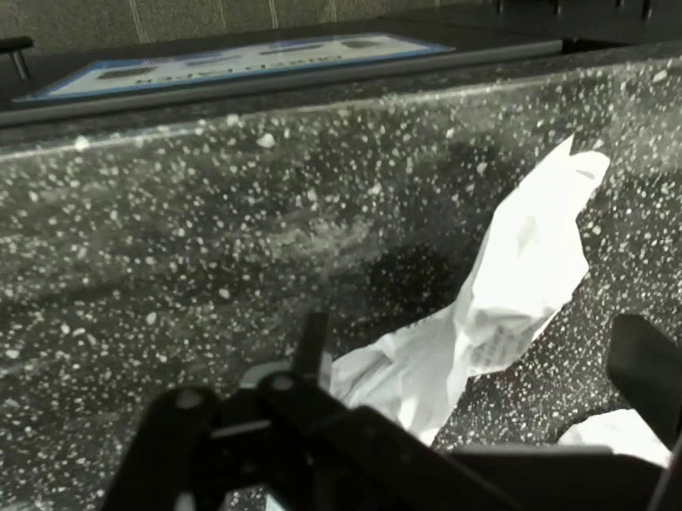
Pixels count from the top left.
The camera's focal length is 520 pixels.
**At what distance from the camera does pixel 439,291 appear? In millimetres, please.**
around 213 millimetres

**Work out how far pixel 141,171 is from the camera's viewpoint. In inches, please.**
around 6.8 inches

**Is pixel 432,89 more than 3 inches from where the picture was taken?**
yes

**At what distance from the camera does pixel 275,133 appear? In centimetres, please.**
around 17.4 centimetres

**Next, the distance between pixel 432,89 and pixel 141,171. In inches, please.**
around 4.0 inches

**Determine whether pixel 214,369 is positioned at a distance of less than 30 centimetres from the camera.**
yes

